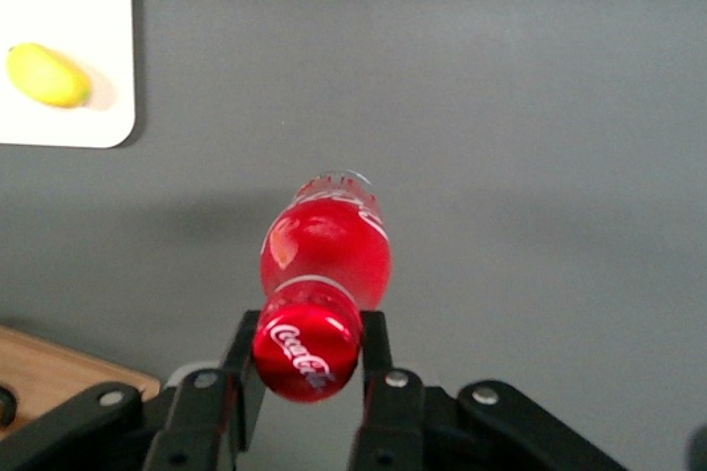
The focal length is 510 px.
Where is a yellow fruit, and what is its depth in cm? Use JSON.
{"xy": [43, 73], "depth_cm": 48.1}
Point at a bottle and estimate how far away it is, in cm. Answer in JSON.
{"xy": [325, 262], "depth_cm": 16.8}
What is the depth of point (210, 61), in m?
0.52
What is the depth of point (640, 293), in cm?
56.1
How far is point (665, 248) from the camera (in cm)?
55.1
